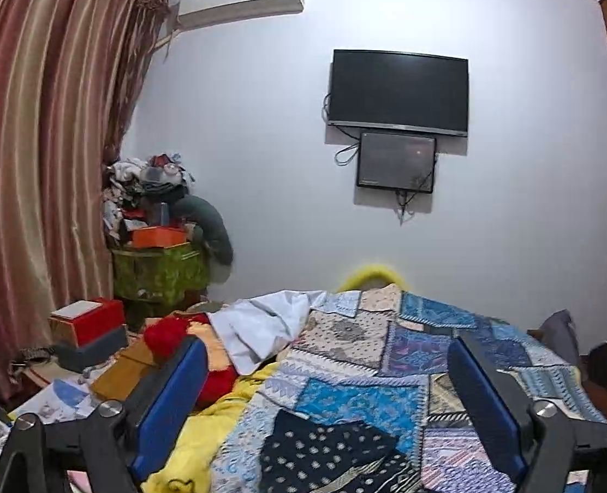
1. What's the camera's distance to point (546, 290)? Tell me briefly.
Depth: 1.55 m.
2. Can you tell how far point (330, 338) is from the camera? Tell me briefly.
Depth: 0.88 m.
3. Tell me which of point (287, 294) and point (497, 176) sits nearer to the lens. Answer in a sentence.
Point (287, 294) is in front.
4. point (418, 305) vs point (218, 126), which is further away
Answer in a sentence.
Point (218, 126) is more distant.
5. Report the depth value at point (269, 203). Tell me briefly.
1.88 m, roughly.
